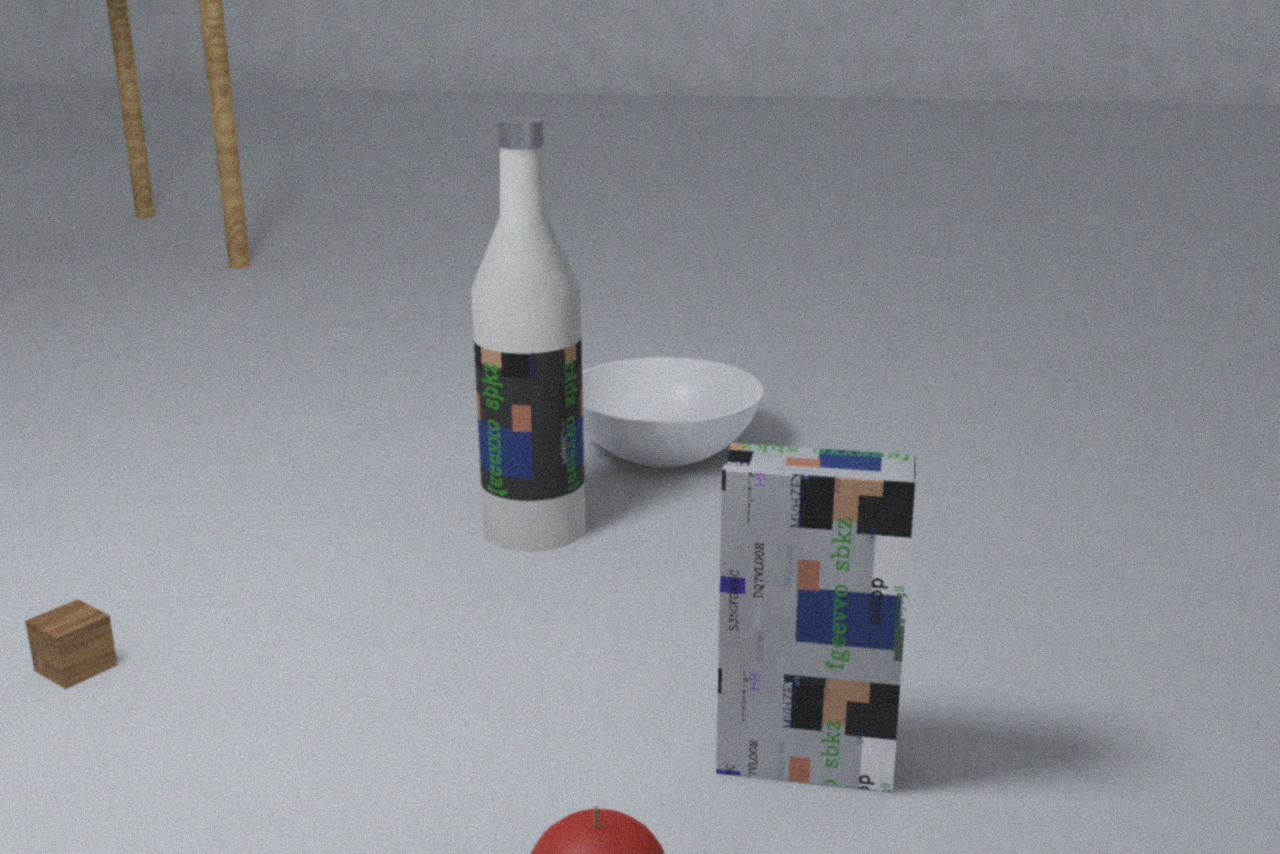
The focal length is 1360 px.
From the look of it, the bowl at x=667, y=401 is 1212 mm from the camera.
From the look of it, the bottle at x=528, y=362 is 929 mm from the camera.
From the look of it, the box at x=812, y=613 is 684 mm from the camera.
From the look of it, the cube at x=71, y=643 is 807 mm from the camera.
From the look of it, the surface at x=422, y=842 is 677 mm from the camera.
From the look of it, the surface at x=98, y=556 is 976 mm from the camera.
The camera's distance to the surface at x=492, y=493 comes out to 976 mm.
